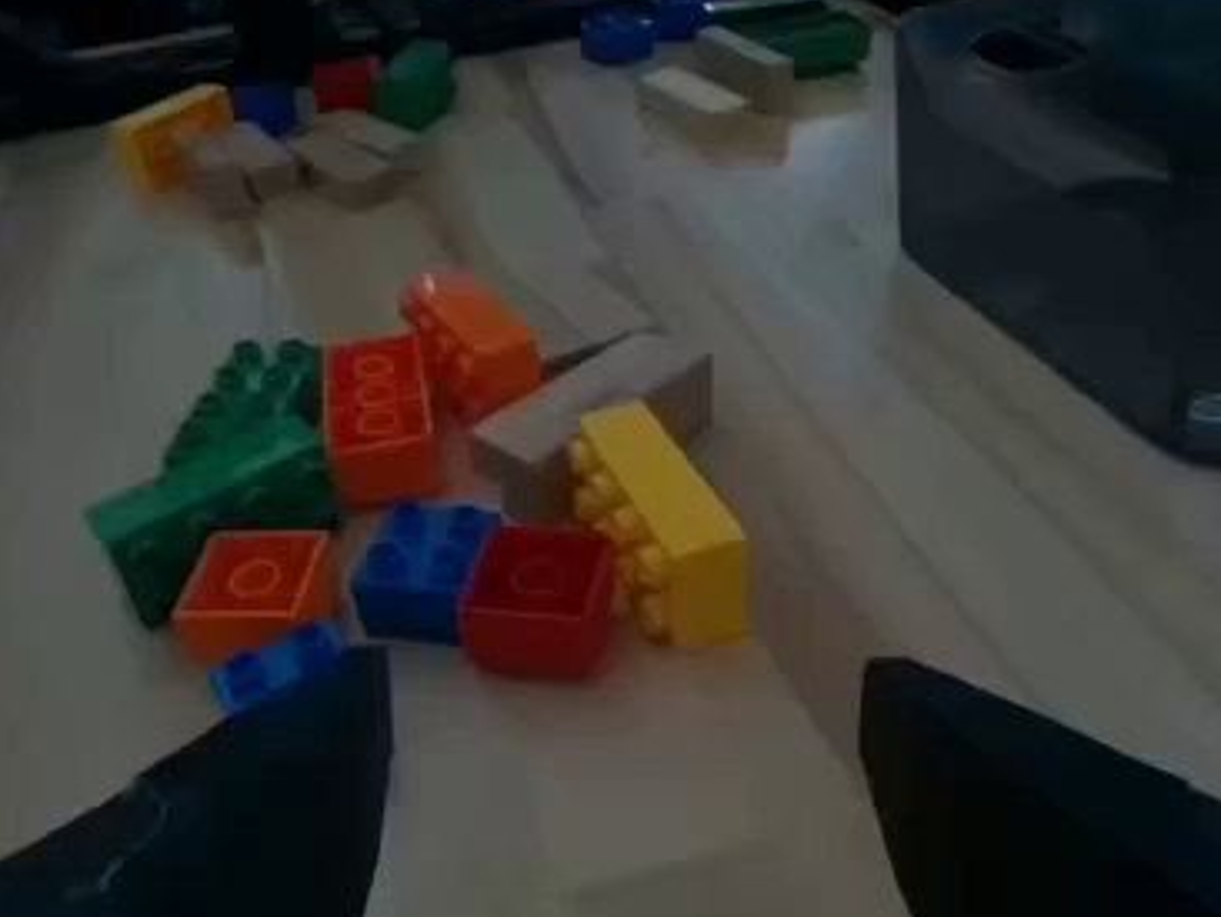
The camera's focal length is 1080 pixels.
Operator: If this photo were printed on thin paper and viewed through the back against a light, would the yellow brick located at (642, 495) appear to the right or left of the small blue studded brick located at (418, 561)?
Robot: Left
Operator: Which of the two gets the smaller horizontal pixel coordinate, the small orange brick located at (265, 585) or the yellow brick located at (642, 495)?
Robot: The small orange brick
Operator: Hooking the small orange brick located at (265, 585) and towing it rightward across the picture would take it which way, toward the centre or away from the centre?
Robot: Toward the centre
